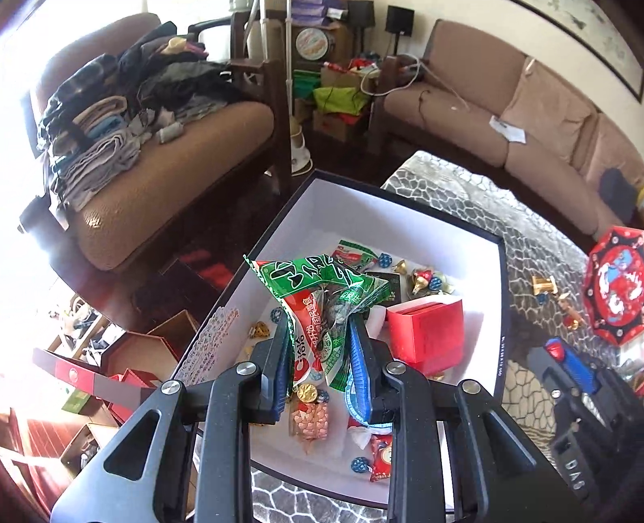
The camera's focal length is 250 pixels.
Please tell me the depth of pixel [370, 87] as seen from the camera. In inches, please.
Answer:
40.4 inches
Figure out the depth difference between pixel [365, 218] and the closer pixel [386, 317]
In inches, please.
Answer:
2.7 inches
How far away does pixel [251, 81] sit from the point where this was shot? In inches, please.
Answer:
27.0 inches
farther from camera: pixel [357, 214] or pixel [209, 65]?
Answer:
pixel [209, 65]
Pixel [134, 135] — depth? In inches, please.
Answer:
20.3 inches
